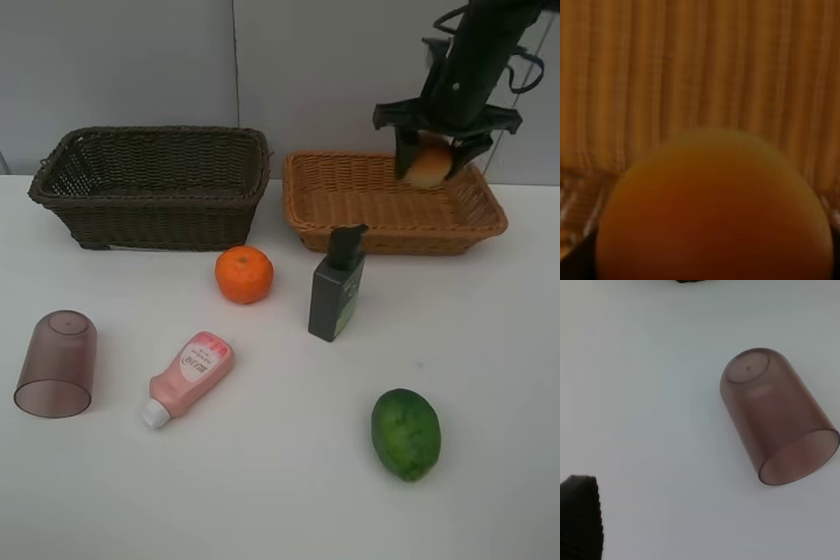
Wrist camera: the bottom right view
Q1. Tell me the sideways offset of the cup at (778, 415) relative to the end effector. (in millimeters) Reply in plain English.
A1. With respect to the gripper tips, the lateral displacement of the cup at (778, 415) is 21mm to the right.

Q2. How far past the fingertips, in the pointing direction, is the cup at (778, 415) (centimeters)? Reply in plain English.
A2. Moving straight along its axis, the tool tip reaches the level of the cup at (778, 415) after 19.0cm.

